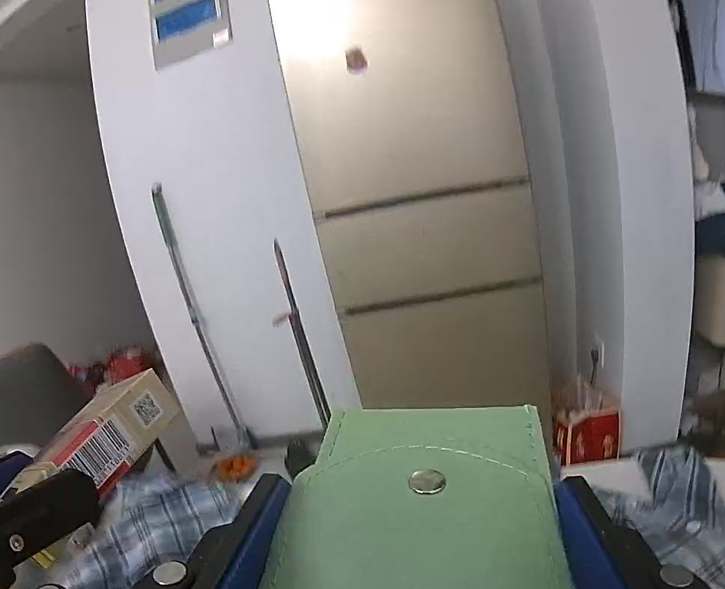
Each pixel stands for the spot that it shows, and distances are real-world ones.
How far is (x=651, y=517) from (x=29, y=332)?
10.479 feet

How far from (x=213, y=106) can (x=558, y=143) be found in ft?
3.977

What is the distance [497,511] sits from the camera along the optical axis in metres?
0.092

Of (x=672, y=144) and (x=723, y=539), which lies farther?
(x=672, y=144)

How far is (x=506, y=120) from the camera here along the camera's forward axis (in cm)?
96.4

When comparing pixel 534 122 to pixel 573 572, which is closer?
pixel 573 572

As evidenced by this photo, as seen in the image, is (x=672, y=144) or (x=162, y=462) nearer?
(x=672, y=144)

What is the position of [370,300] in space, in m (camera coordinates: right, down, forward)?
(0.019, 0.015, 1.139)

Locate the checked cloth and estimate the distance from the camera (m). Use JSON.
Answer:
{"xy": [681, 528], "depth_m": 0.266}

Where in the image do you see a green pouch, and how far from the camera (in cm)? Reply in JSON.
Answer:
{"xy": [419, 558], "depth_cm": 8.4}

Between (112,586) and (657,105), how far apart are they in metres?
1.433

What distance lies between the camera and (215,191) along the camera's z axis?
5.280 ft

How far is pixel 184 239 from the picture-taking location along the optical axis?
167.7cm

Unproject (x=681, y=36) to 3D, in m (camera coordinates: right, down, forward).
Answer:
(1.159, -1.068, 1.251)

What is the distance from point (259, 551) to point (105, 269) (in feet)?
11.775

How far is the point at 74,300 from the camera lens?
9.186 feet

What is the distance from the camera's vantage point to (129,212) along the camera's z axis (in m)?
1.670

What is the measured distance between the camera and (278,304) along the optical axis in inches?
67.31

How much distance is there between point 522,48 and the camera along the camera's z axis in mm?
1355
